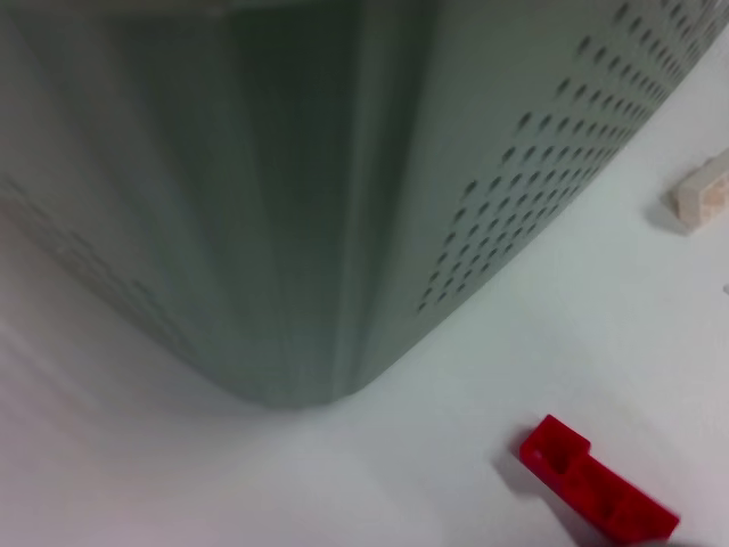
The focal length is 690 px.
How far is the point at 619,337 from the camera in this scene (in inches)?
9.57

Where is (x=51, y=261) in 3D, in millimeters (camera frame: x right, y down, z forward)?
(-105, -6, 241)

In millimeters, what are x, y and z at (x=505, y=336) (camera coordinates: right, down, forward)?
(51, 20, 241)

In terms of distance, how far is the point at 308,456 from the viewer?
0.724ft

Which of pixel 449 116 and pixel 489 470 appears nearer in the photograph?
pixel 449 116

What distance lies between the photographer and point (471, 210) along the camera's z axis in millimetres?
136

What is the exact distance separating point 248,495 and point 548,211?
0.415 feet

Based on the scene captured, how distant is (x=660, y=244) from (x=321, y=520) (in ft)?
0.514

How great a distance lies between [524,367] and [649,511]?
5.7 centimetres

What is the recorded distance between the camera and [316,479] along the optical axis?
0.716ft

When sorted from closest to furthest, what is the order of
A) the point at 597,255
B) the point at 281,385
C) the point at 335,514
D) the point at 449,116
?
the point at 449,116 < the point at 281,385 < the point at 335,514 < the point at 597,255

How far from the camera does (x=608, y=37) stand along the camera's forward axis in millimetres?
118

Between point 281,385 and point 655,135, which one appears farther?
point 655,135

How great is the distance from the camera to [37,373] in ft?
0.744

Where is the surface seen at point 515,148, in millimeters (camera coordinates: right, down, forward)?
(29, -24, 127)

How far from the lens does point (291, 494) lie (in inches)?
8.51

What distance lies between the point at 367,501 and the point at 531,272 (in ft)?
0.326

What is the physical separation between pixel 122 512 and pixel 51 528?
0.021 metres

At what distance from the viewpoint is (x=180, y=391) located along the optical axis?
0.744 ft

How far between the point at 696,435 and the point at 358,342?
0.454 feet

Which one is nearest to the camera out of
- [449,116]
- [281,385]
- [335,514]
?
[449,116]

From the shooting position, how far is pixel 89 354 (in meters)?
0.230

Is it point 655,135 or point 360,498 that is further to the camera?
point 655,135
